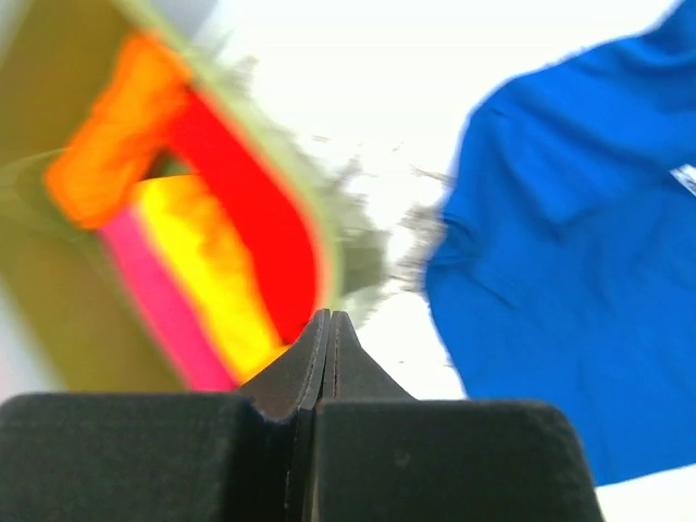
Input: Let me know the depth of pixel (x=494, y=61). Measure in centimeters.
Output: Pixel (x=494, y=61) has a depth from the camera of 36.3 cm.
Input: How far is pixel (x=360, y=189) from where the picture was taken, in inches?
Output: The range from the camera to pixel (x=360, y=189) is 16.4 in.
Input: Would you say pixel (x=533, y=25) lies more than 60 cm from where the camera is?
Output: no
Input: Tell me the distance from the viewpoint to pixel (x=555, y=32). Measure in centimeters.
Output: Looking through the camera, pixel (x=555, y=32) is about 34.4 cm away.
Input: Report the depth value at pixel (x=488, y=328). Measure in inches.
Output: Along the camera's viewing axis, pixel (x=488, y=328) is 14.7 in out.
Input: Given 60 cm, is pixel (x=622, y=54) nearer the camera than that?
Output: yes
